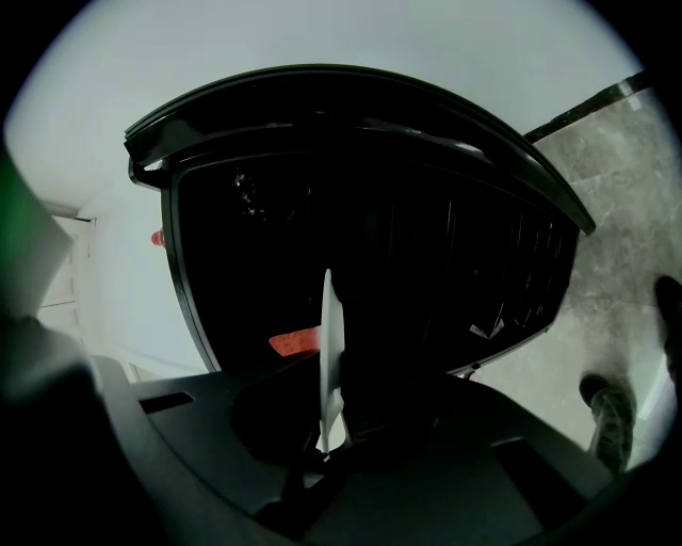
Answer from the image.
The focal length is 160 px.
pixel (369, 127) distance from viewpoint: 0.10 m
distance camera to pixel (196, 307): 0.17 m
Distance (pixel (369, 127), pixel (196, 307)): 0.28 m
